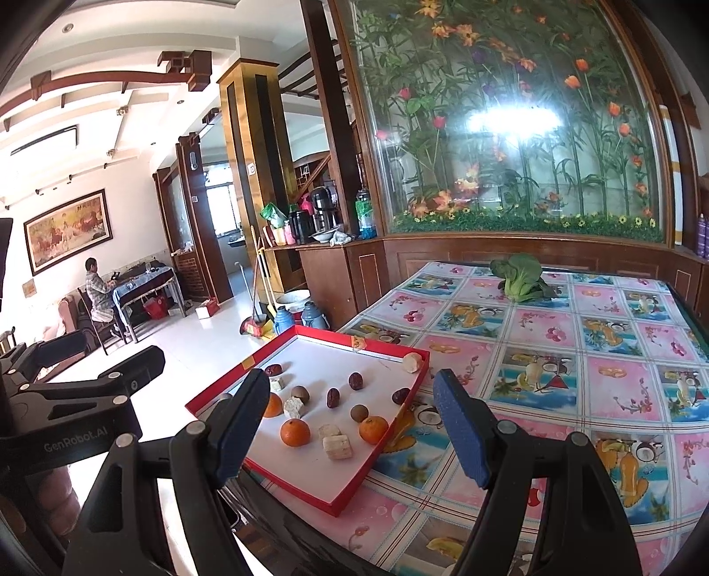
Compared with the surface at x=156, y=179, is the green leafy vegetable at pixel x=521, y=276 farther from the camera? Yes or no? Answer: no
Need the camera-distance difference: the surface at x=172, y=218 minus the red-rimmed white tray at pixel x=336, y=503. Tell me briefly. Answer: Just about 12.0 feet.
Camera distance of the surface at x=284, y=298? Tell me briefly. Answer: It's 7.1 feet away.
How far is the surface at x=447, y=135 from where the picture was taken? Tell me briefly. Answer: Its depth is about 4.0 feet.
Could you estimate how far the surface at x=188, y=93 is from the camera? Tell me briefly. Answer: About 6.8 feet from the camera.
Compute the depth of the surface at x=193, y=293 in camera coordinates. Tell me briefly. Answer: I'd say 12.3 feet.
